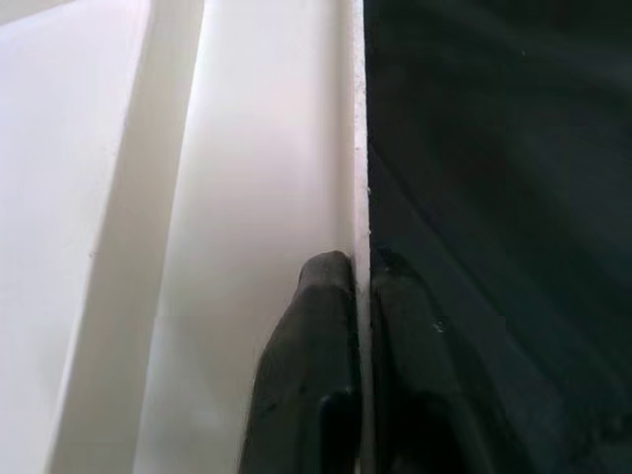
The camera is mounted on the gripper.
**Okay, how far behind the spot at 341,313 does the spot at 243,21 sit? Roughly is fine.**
11 centimeters.

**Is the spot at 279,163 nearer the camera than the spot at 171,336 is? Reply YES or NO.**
NO.

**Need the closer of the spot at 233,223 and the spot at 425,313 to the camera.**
The spot at 425,313.

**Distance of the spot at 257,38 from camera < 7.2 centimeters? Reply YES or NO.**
NO.

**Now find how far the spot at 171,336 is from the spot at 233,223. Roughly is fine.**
4 centimeters.

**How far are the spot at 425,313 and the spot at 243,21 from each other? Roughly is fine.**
16 centimeters.

